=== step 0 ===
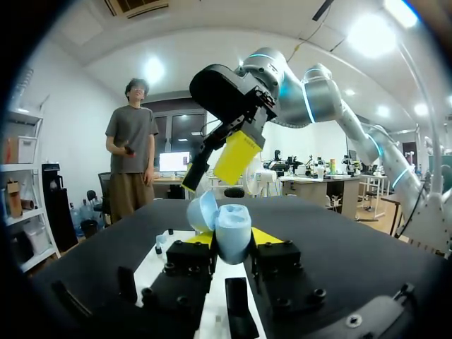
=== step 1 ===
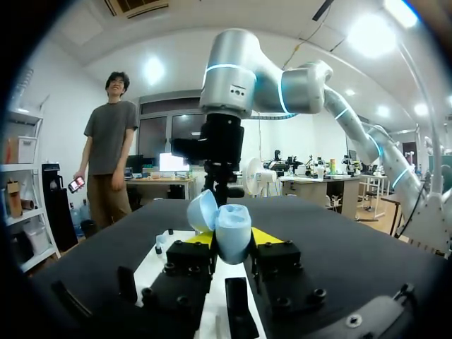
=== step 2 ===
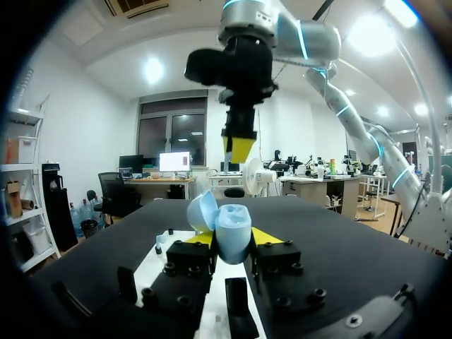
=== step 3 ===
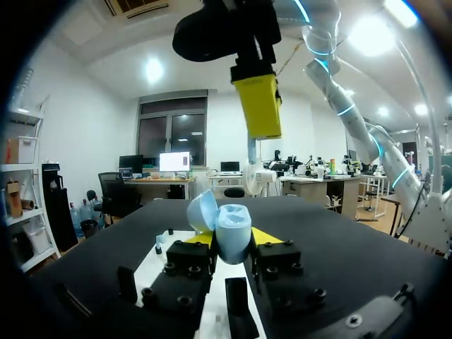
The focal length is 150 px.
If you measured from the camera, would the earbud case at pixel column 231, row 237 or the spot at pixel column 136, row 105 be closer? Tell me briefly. The nearer one is the earbud case at pixel column 231, row 237.
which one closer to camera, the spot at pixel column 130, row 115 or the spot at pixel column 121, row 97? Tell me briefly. The spot at pixel column 121, row 97 sits closer.
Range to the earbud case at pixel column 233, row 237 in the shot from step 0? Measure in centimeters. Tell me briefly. Estimated at 9.1 centimeters.
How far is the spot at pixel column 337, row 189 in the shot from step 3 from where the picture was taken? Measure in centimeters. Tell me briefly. 145.7 centimeters from the camera.
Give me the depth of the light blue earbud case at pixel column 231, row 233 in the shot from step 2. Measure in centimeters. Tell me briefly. Around 8.1 centimeters.
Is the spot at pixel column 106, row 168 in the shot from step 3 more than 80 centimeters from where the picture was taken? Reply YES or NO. YES
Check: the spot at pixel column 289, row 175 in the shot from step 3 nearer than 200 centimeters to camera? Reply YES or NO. YES
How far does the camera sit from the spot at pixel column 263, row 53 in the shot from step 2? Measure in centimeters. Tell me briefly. About 14.9 centimeters from the camera.
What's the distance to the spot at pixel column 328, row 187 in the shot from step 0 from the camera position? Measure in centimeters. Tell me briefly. Roughly 156.0 centimeters.
